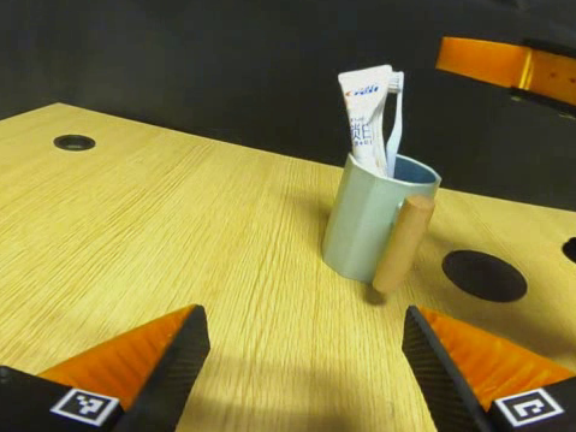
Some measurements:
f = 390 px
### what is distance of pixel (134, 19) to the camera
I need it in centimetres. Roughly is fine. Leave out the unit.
46

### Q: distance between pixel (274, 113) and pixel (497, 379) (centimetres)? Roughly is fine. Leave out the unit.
49

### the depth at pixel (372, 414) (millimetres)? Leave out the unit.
207

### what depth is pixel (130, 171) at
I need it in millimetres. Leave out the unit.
429

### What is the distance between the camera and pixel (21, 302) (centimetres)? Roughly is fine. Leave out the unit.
22

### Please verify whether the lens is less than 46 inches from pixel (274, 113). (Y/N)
Y.

